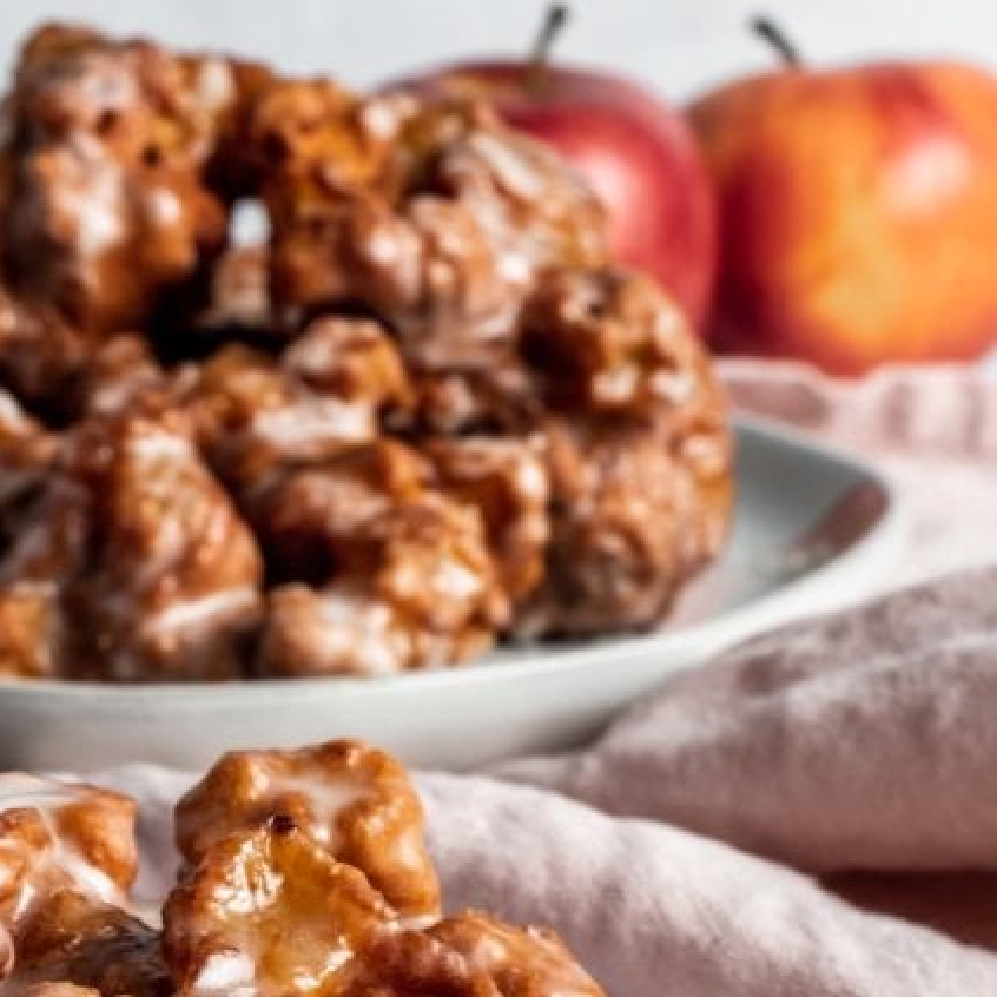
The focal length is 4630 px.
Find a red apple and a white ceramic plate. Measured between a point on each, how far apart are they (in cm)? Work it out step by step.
Red apple: pixel (616, 156), depth: about 81.7 cm
White ceramic plate: pixel (201, 722), depth: about 58.0 cm
Offset in the image plane: about 12.6 cm
Depth offset = 81.7 - 58.0 = 23.7 cm
Distance = sqrt(offset in the image plane^2 + depth offset^2) = sqrt(12.6^2 + 23.7^2) = 26.8 cm
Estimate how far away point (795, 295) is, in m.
0.857
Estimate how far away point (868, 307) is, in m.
0.852
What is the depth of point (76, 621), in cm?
60.3
